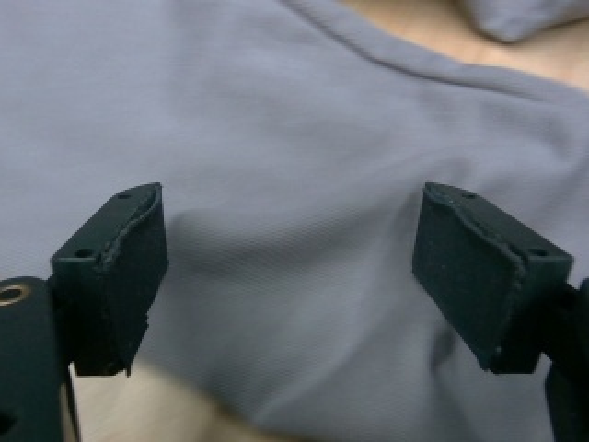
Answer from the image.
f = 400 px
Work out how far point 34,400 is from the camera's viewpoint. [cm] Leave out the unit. 4.9
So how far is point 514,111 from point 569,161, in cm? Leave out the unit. 2.8
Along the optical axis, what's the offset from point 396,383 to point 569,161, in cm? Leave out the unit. 2.8
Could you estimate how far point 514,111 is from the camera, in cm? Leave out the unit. 16.7
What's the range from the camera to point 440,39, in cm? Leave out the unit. 18.1
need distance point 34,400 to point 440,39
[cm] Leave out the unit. 19.4
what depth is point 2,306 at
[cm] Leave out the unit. 6.4
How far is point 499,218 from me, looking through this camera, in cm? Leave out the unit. 9.2
